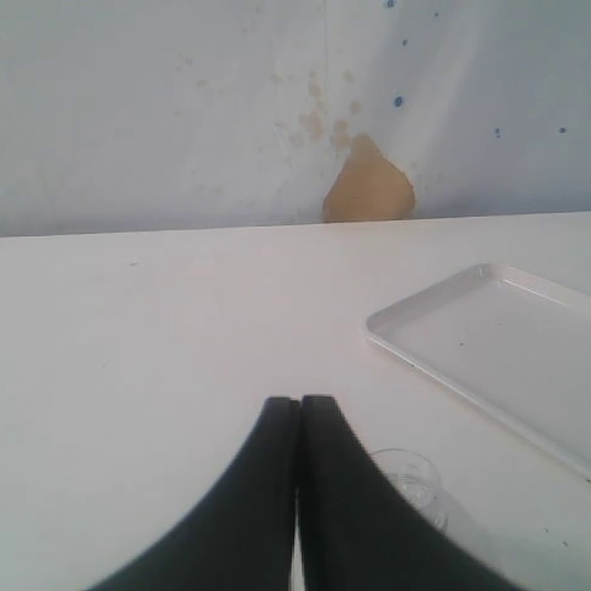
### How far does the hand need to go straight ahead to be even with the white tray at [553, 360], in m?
0.300 metres

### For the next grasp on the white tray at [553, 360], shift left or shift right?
Right

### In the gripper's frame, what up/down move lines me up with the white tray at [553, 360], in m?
Down by 0.151 metres

